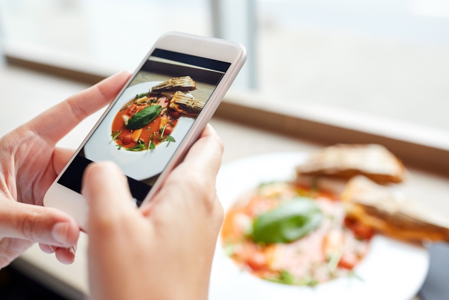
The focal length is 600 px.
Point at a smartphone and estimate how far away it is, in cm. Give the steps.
Pixel: (153, 119)
Endpoints: (63, 210), (226, 41)
Apparent span = √((226 - 63)² + (210 - 41)²) = 235 px
True span ≈ 14.1 cm
Depth = focal length · true span / apparent span = 600 · 14.1 / 235 = 36.0 cm
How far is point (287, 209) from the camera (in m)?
0.460
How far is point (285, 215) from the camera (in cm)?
45.5
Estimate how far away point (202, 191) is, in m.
0.321
